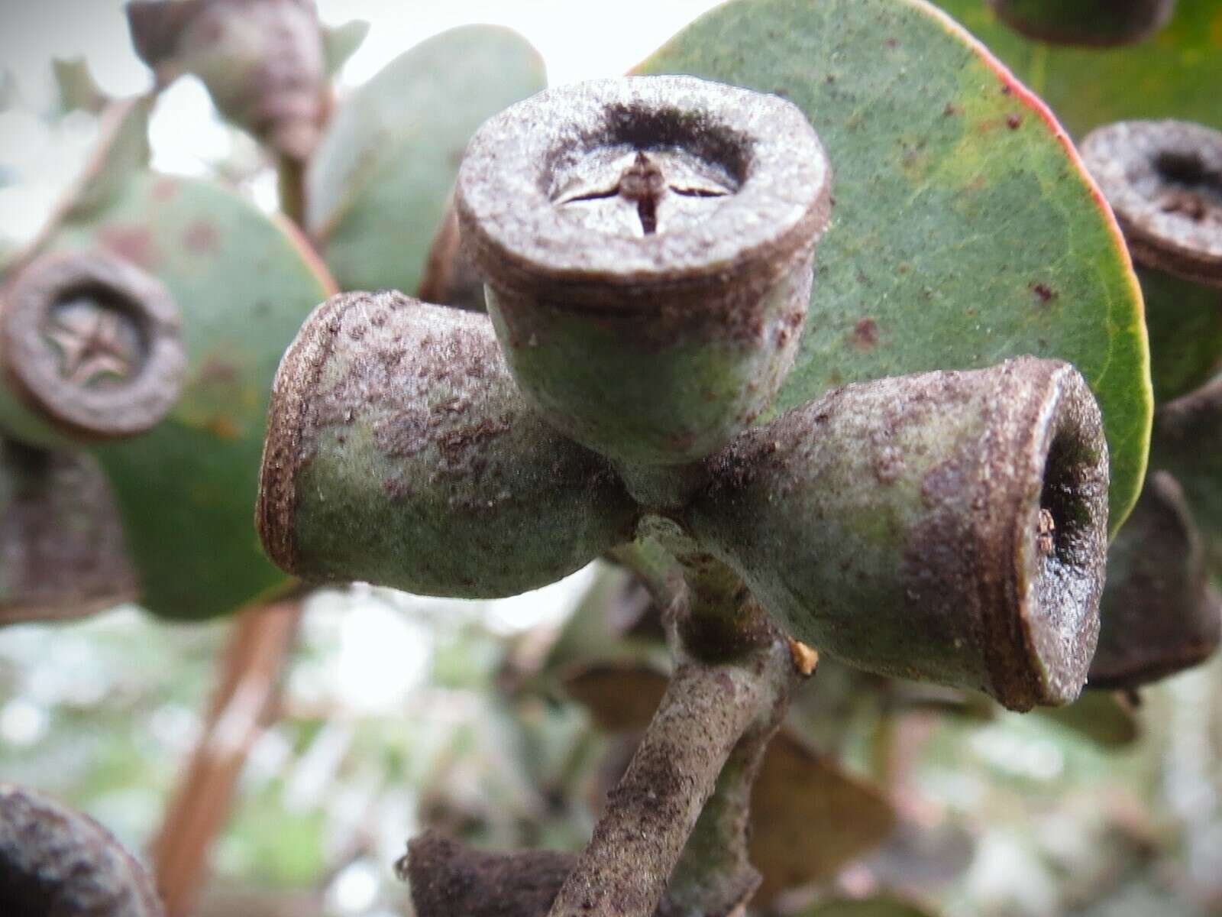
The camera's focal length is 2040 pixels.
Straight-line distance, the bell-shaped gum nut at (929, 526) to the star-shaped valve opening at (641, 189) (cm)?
1.4
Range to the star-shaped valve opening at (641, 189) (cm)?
6.4
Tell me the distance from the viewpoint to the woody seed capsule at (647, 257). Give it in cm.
6.0
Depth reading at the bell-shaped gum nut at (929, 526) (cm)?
6.4
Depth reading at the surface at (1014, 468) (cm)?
6.4
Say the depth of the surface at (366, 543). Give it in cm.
7.2
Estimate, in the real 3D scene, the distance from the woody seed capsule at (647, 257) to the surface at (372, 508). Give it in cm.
1.7
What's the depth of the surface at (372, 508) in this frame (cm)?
7.1
